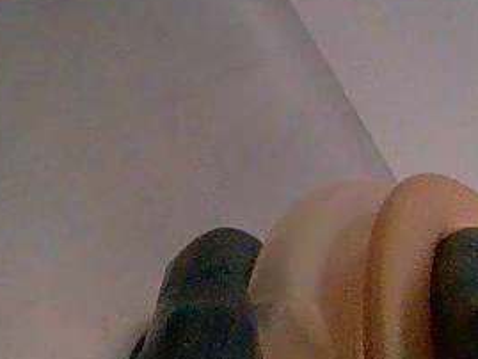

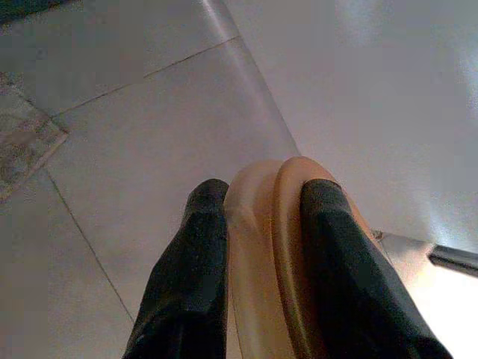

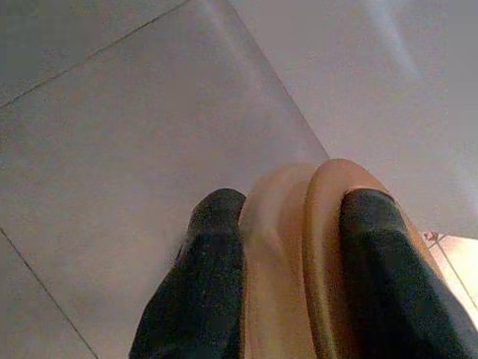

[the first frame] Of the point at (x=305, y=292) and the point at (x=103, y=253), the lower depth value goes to the point at (x=305, y=292).
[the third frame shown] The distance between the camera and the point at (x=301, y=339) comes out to 0.068 m.
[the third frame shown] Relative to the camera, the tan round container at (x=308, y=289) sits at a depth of 0.070 m.
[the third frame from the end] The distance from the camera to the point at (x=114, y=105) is 0.711 m.
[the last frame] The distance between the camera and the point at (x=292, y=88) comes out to 0.713 m.
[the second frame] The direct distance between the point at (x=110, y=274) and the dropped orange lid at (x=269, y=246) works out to 0.673 m.
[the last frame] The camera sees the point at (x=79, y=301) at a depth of 0.664 m.
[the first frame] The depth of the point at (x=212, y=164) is 0.712 m.
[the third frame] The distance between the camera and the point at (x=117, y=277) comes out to 0.674 m.
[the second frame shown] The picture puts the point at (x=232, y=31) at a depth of 0.750 m.
